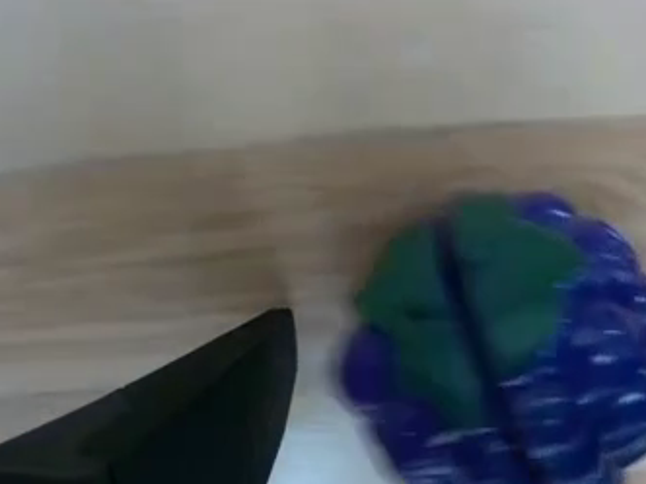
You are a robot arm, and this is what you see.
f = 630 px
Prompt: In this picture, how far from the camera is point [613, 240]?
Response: Estimated at 0.095 metres.

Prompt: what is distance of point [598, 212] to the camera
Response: About 0.116 metres.

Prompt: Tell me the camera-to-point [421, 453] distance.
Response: Its depth is about 0.091 metres.

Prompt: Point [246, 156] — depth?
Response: About 0.104 metres.

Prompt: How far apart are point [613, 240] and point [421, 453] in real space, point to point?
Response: roughly 0.045 metres

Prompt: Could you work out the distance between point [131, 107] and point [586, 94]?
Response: Best guess: 0.075 metres.

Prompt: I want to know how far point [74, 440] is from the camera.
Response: It's about 0.069 metres away.

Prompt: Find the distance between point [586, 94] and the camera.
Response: Roughly 0.106 metres.

